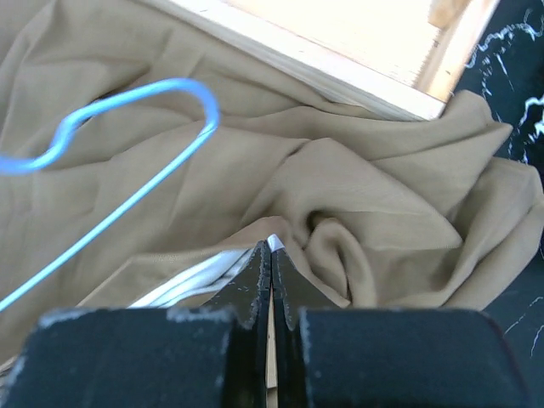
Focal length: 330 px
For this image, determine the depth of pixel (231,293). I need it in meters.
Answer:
0.089 m
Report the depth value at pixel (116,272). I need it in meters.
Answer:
0.231 m
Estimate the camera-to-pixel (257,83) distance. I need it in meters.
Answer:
0.267 m
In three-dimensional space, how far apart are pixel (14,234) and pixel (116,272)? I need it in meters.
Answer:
0.075 m
